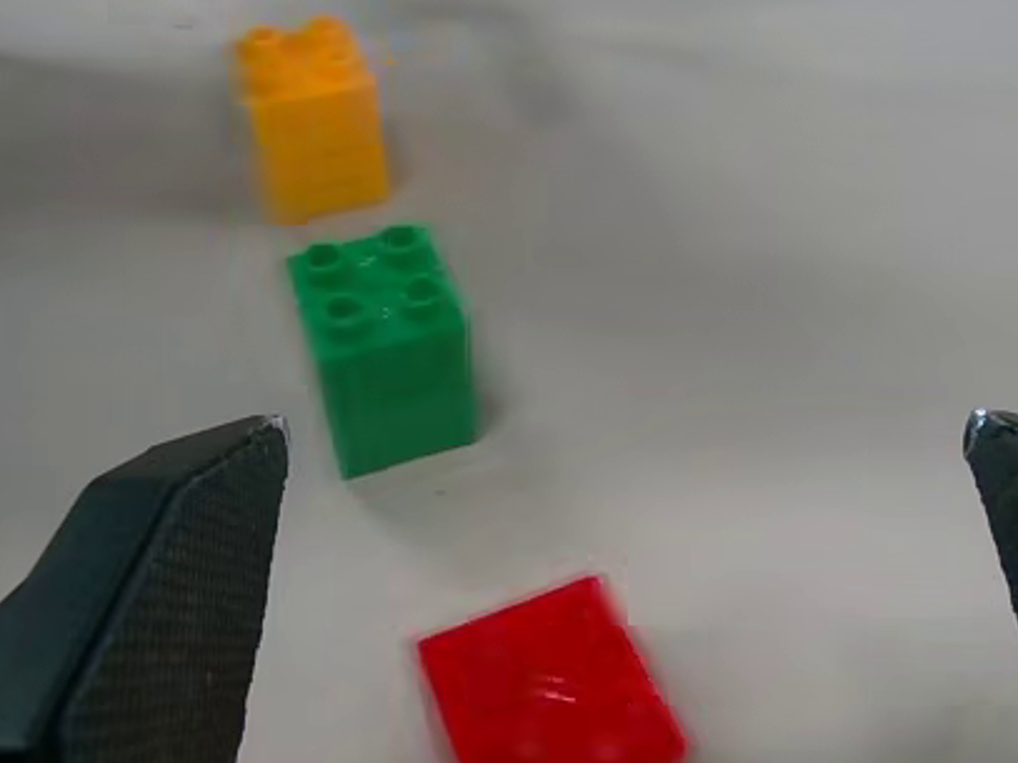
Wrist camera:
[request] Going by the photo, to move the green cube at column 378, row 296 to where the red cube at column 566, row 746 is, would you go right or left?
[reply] right
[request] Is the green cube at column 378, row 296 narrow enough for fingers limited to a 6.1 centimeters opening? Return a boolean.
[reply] true
